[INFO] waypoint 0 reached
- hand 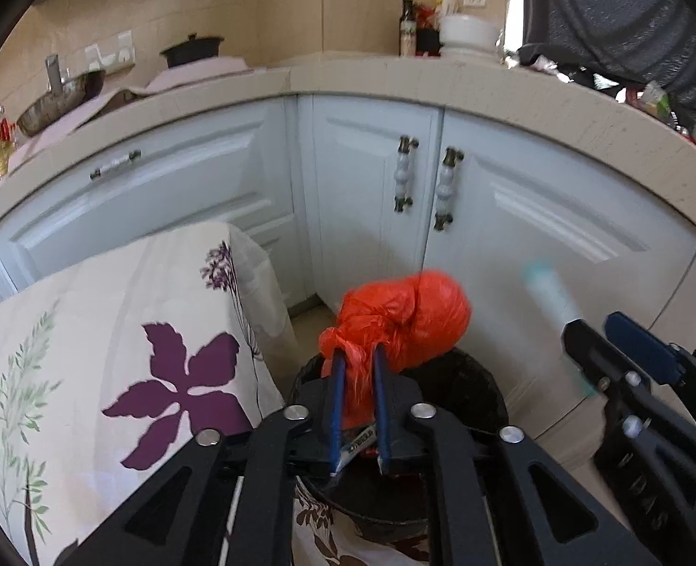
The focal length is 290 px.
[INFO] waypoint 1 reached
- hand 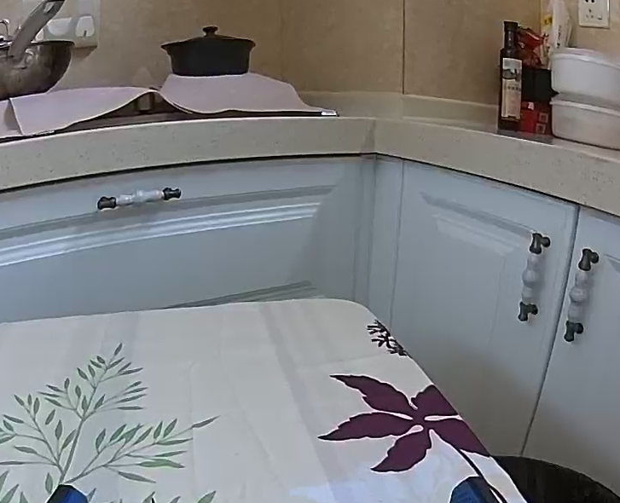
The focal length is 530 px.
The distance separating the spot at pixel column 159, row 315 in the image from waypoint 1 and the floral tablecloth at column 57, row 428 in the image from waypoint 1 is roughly 7.8in.
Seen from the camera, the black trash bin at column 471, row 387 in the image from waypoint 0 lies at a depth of 14.2in.
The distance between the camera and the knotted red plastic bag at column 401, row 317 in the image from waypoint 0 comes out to 4.8in.
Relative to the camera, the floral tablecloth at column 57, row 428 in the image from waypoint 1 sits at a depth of 12.4in.
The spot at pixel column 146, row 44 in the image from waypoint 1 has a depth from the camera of 46.5in.
